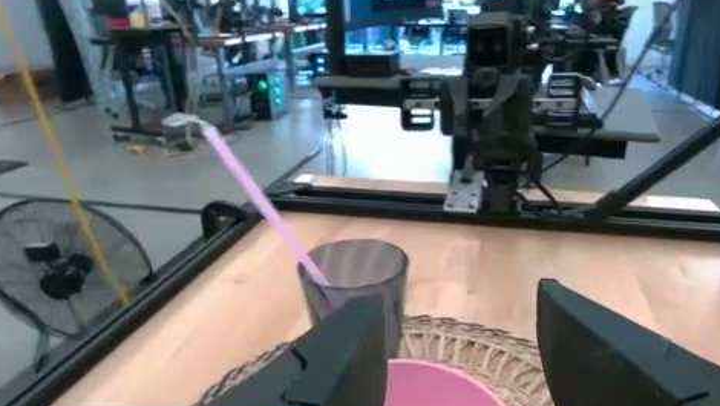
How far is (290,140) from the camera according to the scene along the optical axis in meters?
4.086

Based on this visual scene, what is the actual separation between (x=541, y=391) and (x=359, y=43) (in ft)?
3.088

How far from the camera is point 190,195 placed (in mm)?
3175

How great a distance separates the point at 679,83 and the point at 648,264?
474.4 centimetres

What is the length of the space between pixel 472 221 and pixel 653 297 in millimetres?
269

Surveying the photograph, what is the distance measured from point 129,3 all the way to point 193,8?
0.469m

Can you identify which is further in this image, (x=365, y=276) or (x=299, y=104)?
(x=299, y=104)

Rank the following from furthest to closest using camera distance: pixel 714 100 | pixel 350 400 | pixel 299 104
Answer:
1. pixel 299 104
2. pixel 714 100
3. pixel 350 400

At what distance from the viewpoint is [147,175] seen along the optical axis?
3570mm

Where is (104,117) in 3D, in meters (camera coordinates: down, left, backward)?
(-0.843, 2.494, -5.154)

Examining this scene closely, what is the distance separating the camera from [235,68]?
4.384 m

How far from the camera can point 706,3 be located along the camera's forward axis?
395.0 centimetres

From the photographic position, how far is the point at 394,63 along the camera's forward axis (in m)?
1.145

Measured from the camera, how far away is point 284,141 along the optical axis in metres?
4.042

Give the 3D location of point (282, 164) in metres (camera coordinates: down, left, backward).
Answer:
(-0.262, 0.521, -3.493)

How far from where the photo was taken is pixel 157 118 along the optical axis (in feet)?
14.070

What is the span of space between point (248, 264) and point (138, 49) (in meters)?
3.905

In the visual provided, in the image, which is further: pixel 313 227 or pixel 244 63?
pixel 244 63

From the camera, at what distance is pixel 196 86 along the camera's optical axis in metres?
4.179

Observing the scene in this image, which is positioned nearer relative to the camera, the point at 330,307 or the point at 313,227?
the point at 330,307

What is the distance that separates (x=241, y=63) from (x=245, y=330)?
443.6cm

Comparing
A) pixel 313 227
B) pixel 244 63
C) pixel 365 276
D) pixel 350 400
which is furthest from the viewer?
pixel 244 63

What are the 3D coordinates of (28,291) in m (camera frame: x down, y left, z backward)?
(0.284, 1.050, -1.675)
